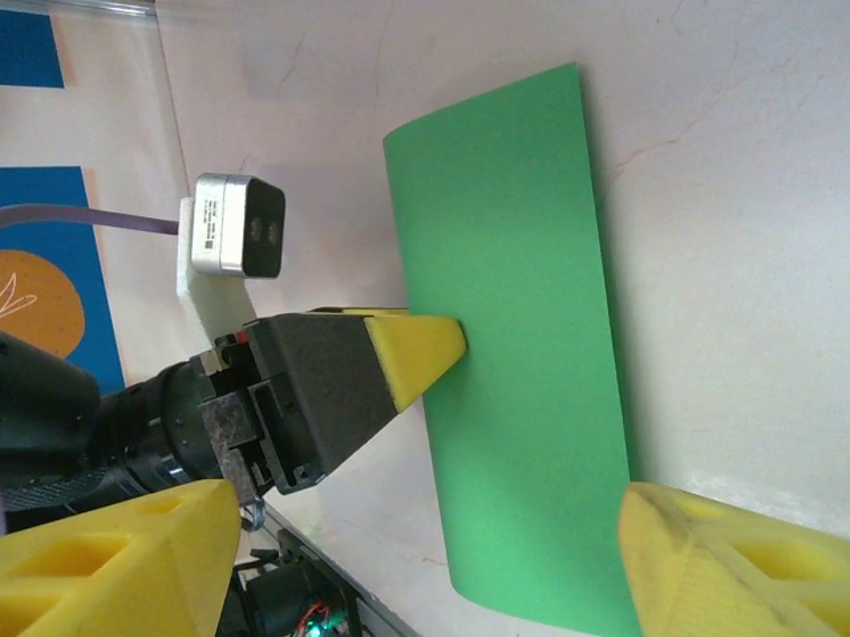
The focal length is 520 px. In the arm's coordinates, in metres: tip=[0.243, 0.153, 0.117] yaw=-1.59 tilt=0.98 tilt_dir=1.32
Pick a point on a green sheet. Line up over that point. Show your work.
Green sheet: at (492, 189)
Going straight down, the gripper lands at: (732, 378)
Offset right in the picture ≈ -0.090 m
Offset up in the picture ≈ 0.051 m
Picture right, in the arm's axes = (cos(yaw), sin(yaw)) = (cos(-1.59), sin(-1.59)) = (-0.019, -1.000)
Picture up, in the arm's axes = (-sin(yaw), cos(yaw)) = (1.000, -0.019)
Move = offset right * picture right + offset up * picture up = -0.090 * (-0.019, -1.000) + 0.051 * (1.000, -0.019) = (0.053, 0.089) m
New position = tip + move = (0.243, 0.153) + (0.053, 0.089) = (0.296, 0.242) m
Distance to move = sqrt(0.053^2 + 0.089^2) = 0.104 m
Lined up before moving (within 0.02 m)? 0.104 >= 0.02, so no
